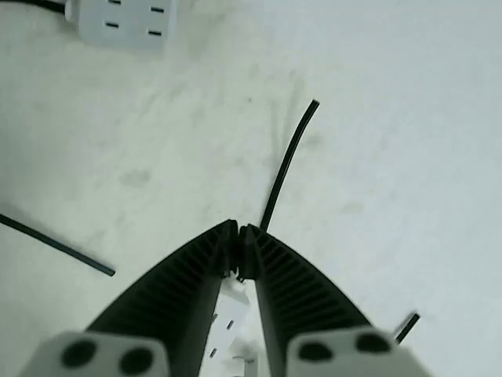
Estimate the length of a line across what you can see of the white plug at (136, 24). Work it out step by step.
Real span ≈ 5.5 cm
Edge pixels: (76, 24), (174, 24)
Span in pixels = 174 - 76 = 98 px
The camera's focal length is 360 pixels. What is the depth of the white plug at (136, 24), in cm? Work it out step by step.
Depth = focal length · real span / span in pixels = 360 · 5.5 / 98 = 20.2 cm
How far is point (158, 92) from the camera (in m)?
0.225
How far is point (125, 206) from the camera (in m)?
0.230
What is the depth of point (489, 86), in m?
0.282
